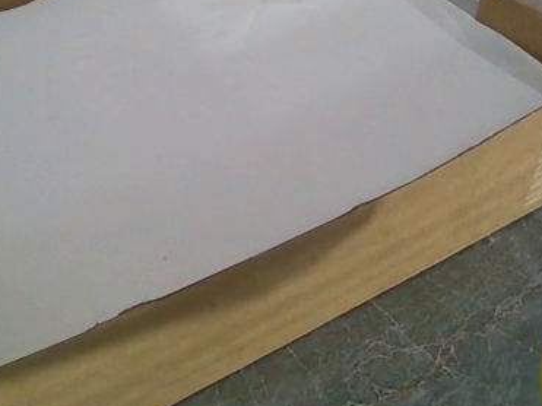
If you measured from the camera, would the shallow cardboard tray at column 262, row 323 or pixel column 307, row 69 be closer?
(a) pixel column 307, row 69
(b) the shallow cardboard tray at column 262, row 323

(b)

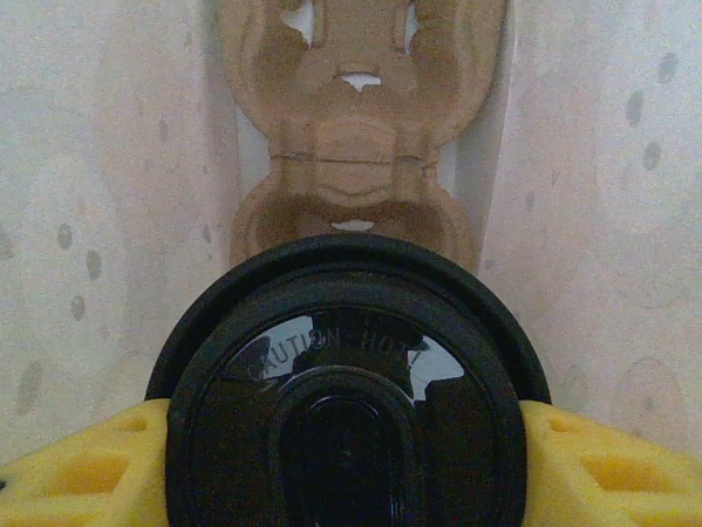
If you measured from the camera, would pixel column 149, row 525 or the takeout coffee at column 346, row 412 be closer?
(a) pixel column 149, row 525
(b) the takeout coffee at column 346, row 412

(a)

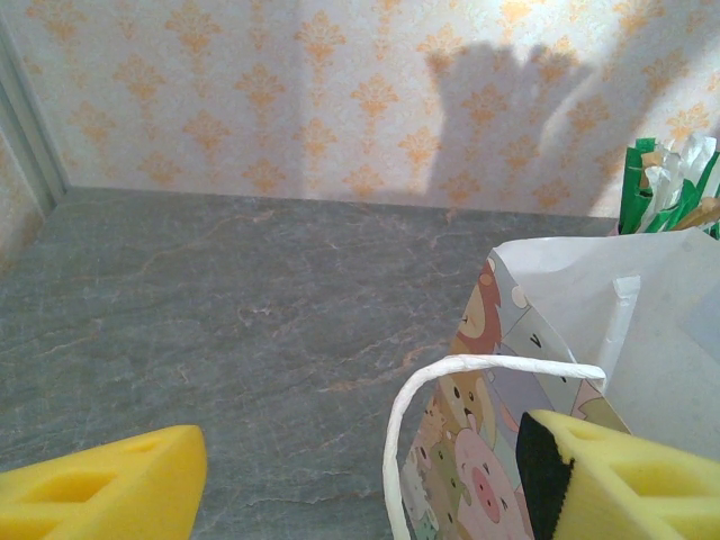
If you measured from the camera, would the looped white paper handle at column 494, row 361 or pixel column 63, row 253 be closer?
(a) the looped white paper handle at column 494, row 361
(b) pixel column 63, row 253

(a)

